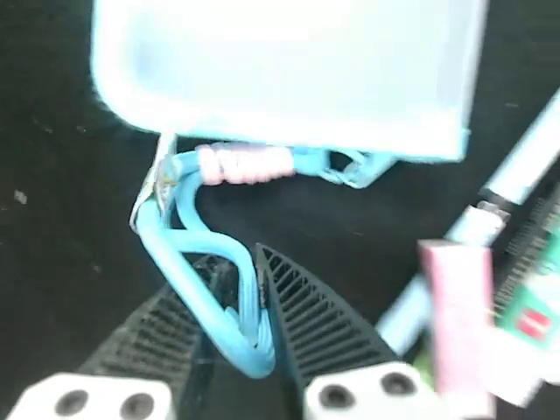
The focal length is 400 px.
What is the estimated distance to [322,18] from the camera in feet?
0.51

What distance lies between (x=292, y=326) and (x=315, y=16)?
0.392 feet

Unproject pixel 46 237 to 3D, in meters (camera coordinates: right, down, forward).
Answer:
(-0.095, 0.013, 0.165)

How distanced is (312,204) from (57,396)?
0.361 feet

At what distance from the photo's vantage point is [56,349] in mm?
169

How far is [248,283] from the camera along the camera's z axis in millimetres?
123

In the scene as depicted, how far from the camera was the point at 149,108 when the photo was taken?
15.4 cm

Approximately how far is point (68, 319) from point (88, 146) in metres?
0.07

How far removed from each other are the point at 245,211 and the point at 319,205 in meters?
0.03

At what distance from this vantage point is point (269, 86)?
0.16m

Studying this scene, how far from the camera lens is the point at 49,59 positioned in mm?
160

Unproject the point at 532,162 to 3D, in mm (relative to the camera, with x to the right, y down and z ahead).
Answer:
(99, -17, 153)

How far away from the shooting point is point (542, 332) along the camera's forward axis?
14.5cm

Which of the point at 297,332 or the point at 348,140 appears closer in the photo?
the point at 297,332

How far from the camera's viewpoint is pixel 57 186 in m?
0.16

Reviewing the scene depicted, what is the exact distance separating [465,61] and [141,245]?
14.8 cm

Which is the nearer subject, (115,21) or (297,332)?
(297,332)

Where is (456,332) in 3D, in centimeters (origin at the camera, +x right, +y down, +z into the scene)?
(6.6, 4.5, 14.5)

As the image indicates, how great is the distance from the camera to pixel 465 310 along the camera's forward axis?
5.67 inches

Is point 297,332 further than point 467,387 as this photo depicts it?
No
